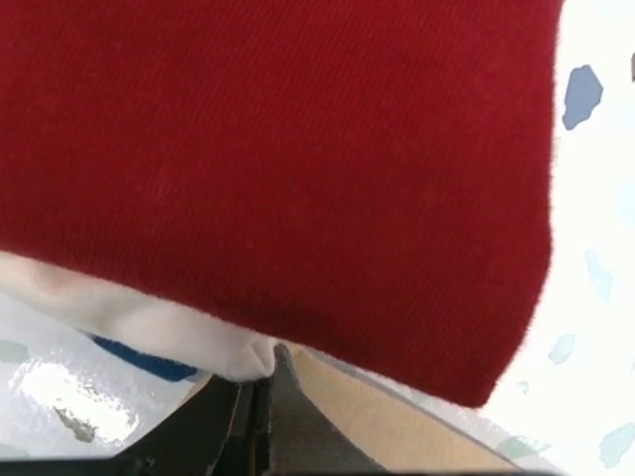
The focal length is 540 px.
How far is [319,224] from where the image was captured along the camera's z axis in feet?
0.21

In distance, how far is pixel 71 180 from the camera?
0.06 metres

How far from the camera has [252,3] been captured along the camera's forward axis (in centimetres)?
6.7

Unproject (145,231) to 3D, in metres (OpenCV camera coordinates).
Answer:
(-0.020, -0.001, 0.063)

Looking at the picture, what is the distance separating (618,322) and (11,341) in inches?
7.78

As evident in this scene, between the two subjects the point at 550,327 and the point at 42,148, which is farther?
the point at 550,327

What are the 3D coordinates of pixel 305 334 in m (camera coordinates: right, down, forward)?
(-0.002, 0.013, 0.070)

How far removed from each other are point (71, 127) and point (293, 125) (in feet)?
0.09

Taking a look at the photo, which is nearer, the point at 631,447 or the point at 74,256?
the point at 74,256

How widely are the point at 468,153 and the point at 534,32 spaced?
21 millimetres

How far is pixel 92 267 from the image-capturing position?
6.8 centimetres

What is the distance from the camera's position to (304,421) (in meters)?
0.09

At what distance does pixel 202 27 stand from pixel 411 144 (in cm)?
2.9

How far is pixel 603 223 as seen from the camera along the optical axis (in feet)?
0.60

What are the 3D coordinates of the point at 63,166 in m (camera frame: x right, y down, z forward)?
(-0.030, -0.009, 0.063)

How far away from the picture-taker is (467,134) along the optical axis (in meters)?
0.07

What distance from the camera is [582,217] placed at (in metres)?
0.18

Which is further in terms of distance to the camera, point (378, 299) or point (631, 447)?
point (631, 447)

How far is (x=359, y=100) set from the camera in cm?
6.7

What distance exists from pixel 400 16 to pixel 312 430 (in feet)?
0.20
